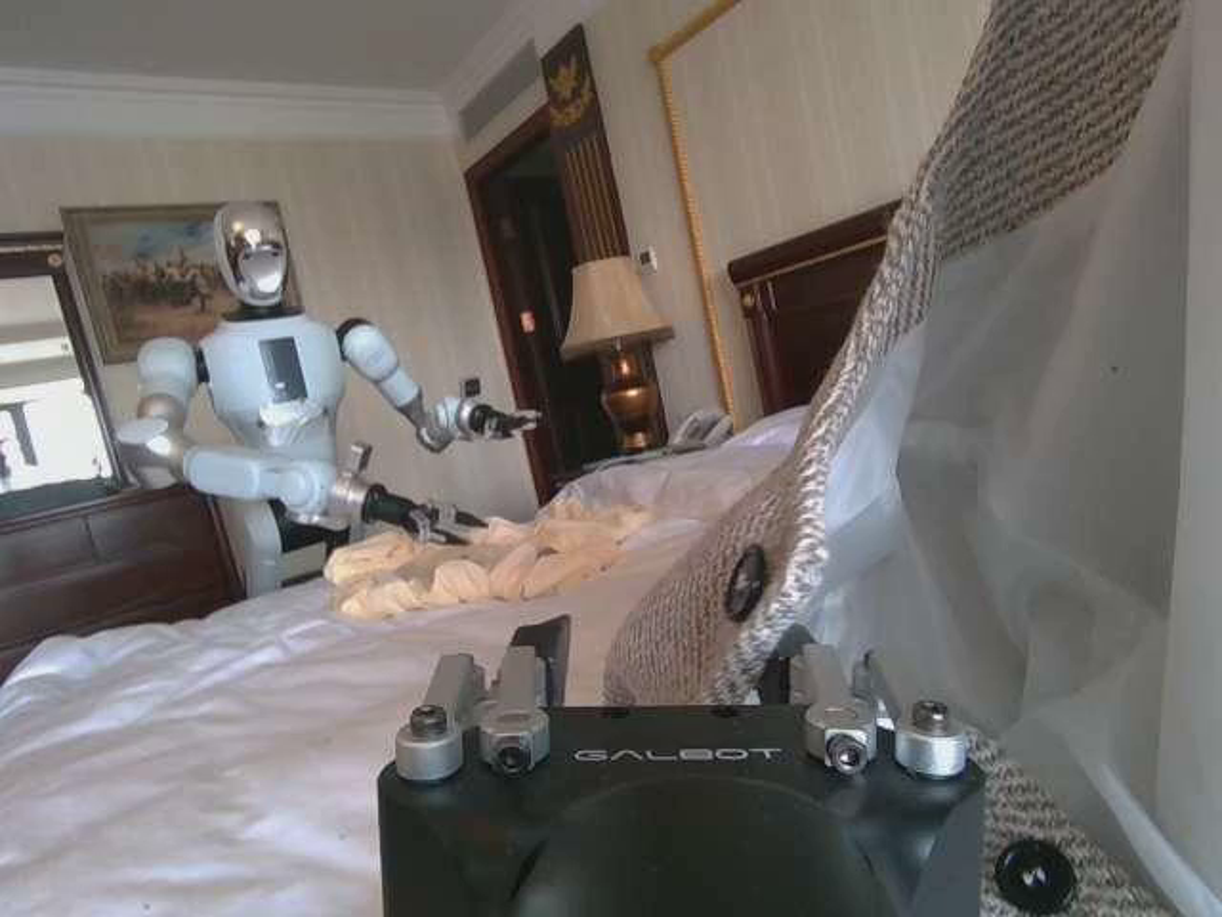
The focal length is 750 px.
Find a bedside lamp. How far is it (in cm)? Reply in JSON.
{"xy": [617, 325], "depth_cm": 268.6}
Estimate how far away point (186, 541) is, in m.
2.696
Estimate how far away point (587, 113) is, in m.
2.995
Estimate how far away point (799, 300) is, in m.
2.355
